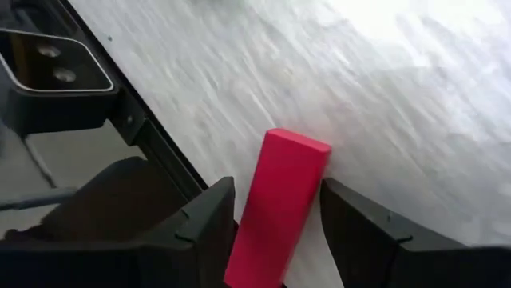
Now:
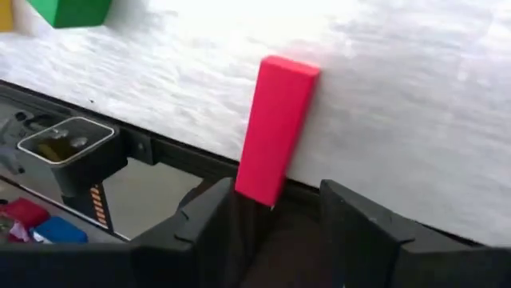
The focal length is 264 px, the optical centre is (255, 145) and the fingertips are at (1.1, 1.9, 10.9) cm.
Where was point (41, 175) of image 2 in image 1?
out of view
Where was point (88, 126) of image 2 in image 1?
[87, 62]
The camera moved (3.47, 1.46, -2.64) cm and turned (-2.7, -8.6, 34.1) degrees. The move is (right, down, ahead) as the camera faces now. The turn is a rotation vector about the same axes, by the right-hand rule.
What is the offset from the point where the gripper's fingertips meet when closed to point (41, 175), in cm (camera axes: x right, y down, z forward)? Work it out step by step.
Match in image 1: out of view, so can't triangulate
Depth ≈ 16.5 cm
Right of the camera = (x − centre x) × depth ÷ focal length = (41 − 255) × 16.5 ÷ 264 = -13.4 cm
Down from the camera = (y − centre y) × depth ÷ focal length = (175 − 145) × 16.5 ÷ 264 = 1.9 cm
Offset = (right, down, depth) − fingertips = (-13.4, 1.9, 16.5) − (1.1, 1.9, 10.9) = (-14.5, 0.0, 5.6) cm
Would closing now pinch that exact spot? no
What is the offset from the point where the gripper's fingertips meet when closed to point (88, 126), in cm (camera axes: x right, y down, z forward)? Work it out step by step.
Match in image 1: (87, 62)
Lens distortion: small
With the camera's turn undone = (87, 62) rotated by (2.7, 8.6, -34.1) degrees = (117, 146)
Shift in x = 117 − 88 = 29 px
Pixels from centre = 117 − 255 = -138 px
Depth = (focal length × move right − pixels from centre × move ahead) ÷ shift = (264 × 3.47 − (-138) × (-2.64)) ÷ 29 = (916.08 − 364.32) ÷ 29 = 551.76 ÷ 29 = 19.0 cm
Right of the camera ≈ -12.2 cm
Down from the camera ≈ -1.3 cm
Offset = (right, down, depth) − fingertips = (-12.2, -1.3, 19.0) − (1.1, 1.9, 10.9) = (-13.3, -3.2, 8.1) cm
Would closing now pinch that exact spot? no
